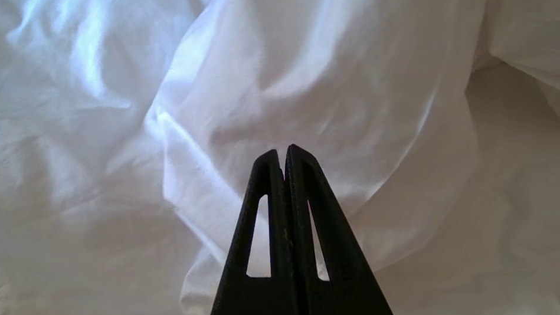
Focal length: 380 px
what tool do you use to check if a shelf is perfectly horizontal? a spirit level
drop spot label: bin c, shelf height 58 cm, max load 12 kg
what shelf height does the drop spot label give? the label gives a shelf height of 58 cm.
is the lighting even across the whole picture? no, it's brighter and bluish at the upper left and dimmer toward the right.
How far is the surface at 393,118 from where the picture was taken? (in cm) Tell me briefly. Approximately 16.6 cm.
What is the depth value of the spot at 318,78? (in cm) Answer in a sentence. It's 15.7 cm away.
In this picture, how far from the camera is the surface at 362,77? (in cm) Tell me briefly. 16.0 cm or so.
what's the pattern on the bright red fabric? the fabric isn't red, it's plain white or off-white with no printed pattern.
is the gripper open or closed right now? it looks closed, with the two fingertips almost touching.
